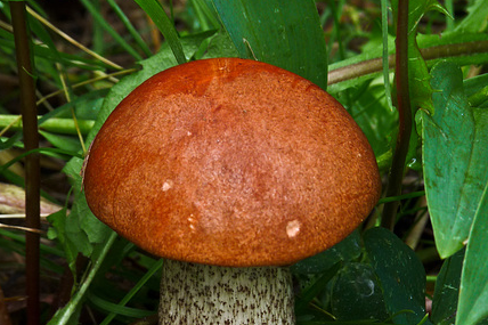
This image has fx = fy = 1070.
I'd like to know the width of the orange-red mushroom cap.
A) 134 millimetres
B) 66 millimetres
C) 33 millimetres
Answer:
B)
